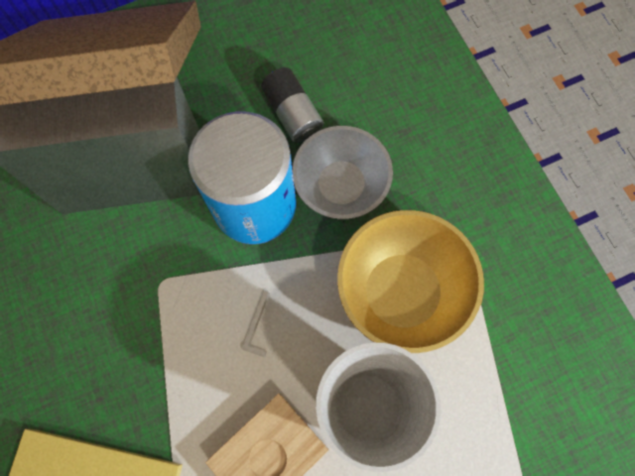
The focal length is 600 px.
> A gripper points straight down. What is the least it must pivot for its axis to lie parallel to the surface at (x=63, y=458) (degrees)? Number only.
90
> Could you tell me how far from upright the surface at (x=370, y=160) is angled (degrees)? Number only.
37
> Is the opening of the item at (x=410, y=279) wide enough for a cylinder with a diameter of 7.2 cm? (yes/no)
yes
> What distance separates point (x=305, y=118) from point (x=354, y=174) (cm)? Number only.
6.7
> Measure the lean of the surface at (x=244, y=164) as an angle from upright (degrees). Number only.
90
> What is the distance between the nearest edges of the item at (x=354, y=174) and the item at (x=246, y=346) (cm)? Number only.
7.9
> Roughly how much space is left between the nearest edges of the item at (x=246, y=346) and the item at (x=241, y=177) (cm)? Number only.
4.2
